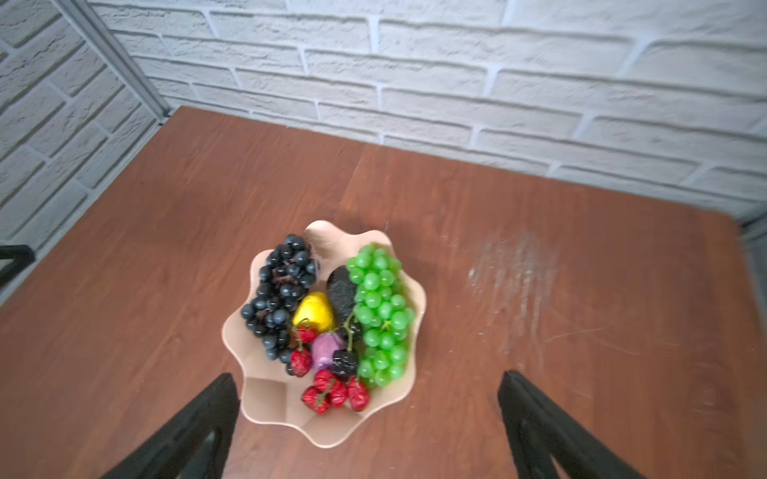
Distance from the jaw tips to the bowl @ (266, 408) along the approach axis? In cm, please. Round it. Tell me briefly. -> 13 cm along the approach axis.
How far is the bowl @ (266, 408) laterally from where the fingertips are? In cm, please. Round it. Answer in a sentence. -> That's 11 cm to the left.
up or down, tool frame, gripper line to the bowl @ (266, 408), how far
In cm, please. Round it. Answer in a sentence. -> Go 22 cm down.
